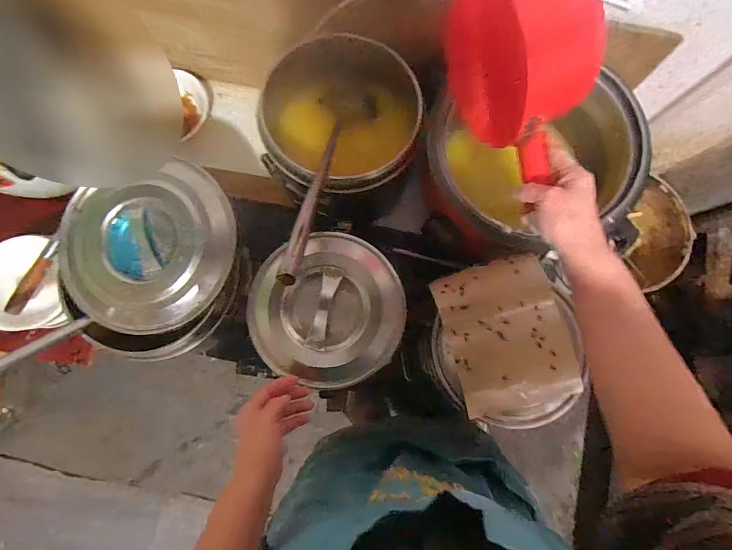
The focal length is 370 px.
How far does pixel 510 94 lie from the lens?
1.549ft

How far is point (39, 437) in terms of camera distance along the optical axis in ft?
4.038

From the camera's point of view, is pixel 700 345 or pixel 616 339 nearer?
pixel 616 339

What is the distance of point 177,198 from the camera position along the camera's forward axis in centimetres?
53.0

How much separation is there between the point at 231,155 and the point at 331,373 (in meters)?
0.603

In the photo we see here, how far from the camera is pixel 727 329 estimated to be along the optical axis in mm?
1005

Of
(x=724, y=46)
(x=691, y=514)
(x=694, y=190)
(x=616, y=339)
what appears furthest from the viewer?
(x=694, y=190)

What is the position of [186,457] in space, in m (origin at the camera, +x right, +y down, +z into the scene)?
(-0.574, 0.584, 1.177)

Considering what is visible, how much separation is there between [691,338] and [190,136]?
146.4 centimetres

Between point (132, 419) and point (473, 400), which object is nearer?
point (473, 400)

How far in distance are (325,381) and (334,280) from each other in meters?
0.141

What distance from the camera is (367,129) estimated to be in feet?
2.198

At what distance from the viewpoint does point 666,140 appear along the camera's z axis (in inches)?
32.49

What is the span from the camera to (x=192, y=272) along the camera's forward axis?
52.9cm

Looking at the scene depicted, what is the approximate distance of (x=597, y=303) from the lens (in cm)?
34.4

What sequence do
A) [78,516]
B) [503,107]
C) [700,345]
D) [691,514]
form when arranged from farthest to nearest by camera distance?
[78,516]
[700,345]
[503,107]
[691,514]

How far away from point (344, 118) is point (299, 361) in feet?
1.410

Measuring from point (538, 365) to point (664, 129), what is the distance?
27.21 inches

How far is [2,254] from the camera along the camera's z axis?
2.218 ft

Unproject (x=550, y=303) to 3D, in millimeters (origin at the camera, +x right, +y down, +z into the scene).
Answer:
(255, 39, 507)

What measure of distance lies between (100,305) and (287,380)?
31.6cm

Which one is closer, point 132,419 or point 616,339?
point 616,339

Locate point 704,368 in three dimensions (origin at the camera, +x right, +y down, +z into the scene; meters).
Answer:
(0.993, 0.273, 1.079)
